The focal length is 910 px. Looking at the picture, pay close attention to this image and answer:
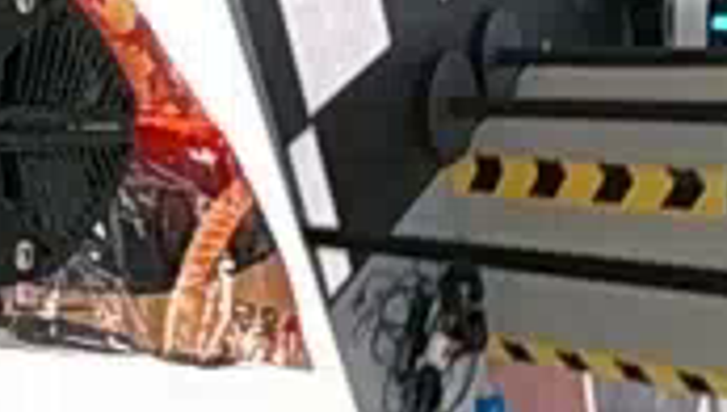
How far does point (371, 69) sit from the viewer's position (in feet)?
7.483

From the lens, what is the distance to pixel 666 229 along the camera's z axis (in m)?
2.476

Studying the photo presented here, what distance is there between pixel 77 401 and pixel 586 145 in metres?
2.302

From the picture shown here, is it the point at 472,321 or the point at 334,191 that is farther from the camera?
the point at 472,321

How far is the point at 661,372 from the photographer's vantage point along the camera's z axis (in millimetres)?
2703

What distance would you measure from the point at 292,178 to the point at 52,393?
4.908 ft

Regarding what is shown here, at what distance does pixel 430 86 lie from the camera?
8.250 feet

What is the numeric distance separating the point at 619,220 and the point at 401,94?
71.4 centimetres

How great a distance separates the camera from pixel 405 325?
99.99 inches

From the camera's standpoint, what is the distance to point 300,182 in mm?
2064

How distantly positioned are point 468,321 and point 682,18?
194.1 cm

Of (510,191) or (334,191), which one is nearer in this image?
(334,191)

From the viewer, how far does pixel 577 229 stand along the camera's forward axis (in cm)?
261.9

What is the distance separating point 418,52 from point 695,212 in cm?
86.1

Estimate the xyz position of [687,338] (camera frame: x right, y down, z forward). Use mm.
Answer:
(931, 378, 2599)

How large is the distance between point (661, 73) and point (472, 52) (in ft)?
2.261

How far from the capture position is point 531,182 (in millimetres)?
2588

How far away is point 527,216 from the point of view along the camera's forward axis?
2684mm

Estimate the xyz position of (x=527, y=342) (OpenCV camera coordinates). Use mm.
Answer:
(522, 427, 2898)

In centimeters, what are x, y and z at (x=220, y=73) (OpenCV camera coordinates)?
(-9.8, -9.3, 63.7)
